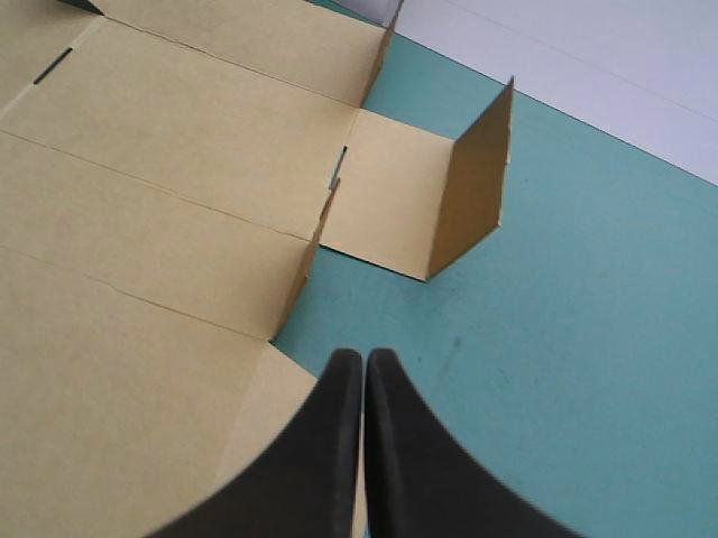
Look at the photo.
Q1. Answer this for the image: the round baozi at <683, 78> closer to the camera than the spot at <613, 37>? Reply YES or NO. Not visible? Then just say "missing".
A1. missing

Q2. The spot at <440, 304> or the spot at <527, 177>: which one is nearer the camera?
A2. Closer: the spot at <440, 304>

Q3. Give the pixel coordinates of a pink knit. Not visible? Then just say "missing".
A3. missing

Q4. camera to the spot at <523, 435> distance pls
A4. Estimated at 0.413 meters.

